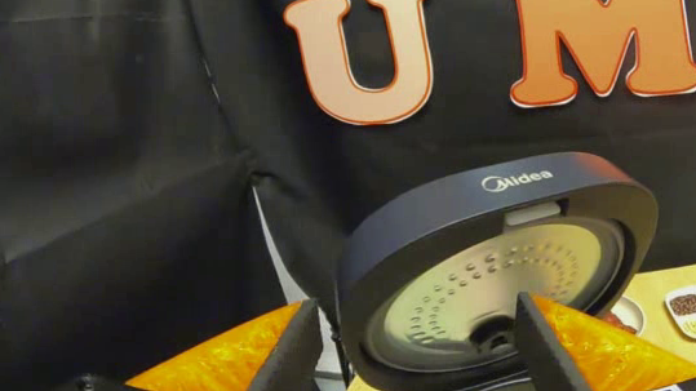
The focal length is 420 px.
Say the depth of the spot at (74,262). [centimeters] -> approximately 57.7cm
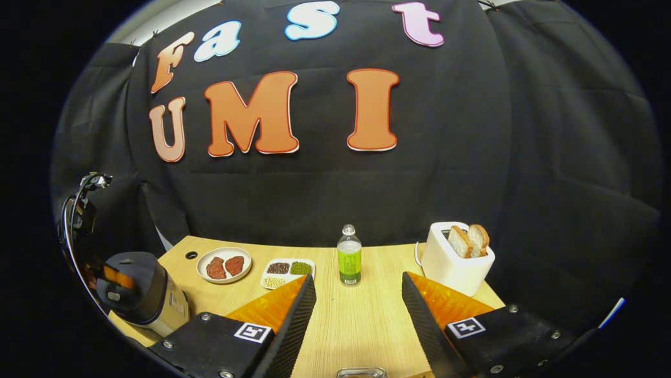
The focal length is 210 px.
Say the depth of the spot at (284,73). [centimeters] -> approximately 58.8cm
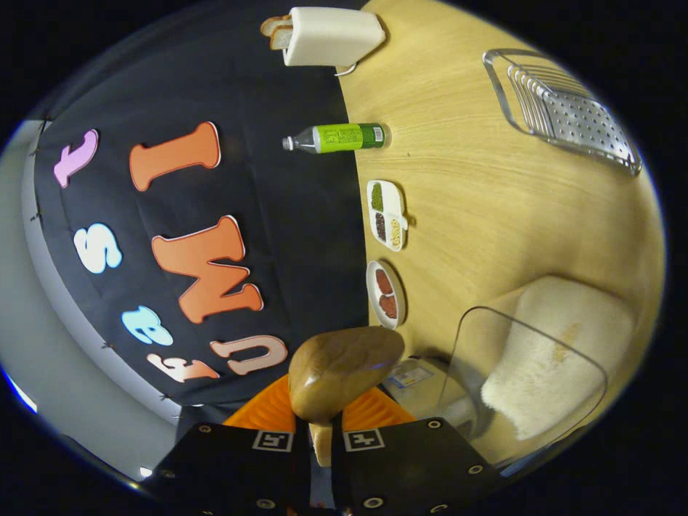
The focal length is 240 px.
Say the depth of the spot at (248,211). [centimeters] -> approximately 65.1cm
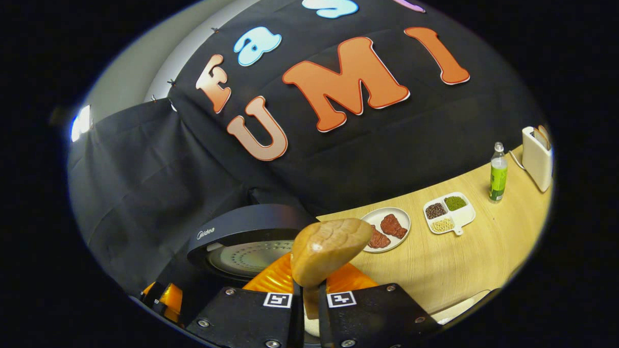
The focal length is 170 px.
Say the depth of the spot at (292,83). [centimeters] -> approximately 52.3cm
